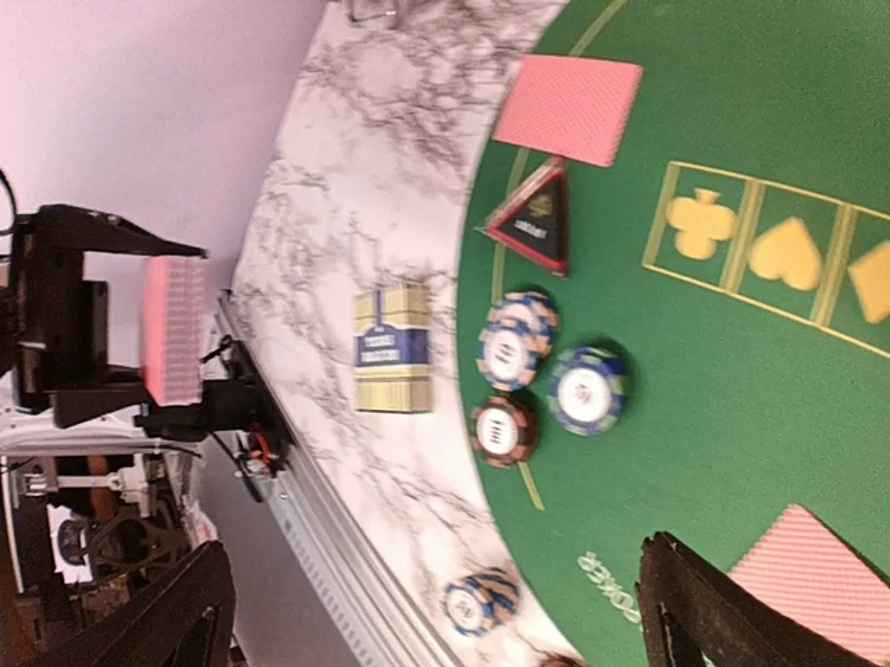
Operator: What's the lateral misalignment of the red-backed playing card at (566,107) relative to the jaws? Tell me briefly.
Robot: Best guess: 78mm right.
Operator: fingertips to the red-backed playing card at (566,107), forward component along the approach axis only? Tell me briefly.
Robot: 223mm or so.
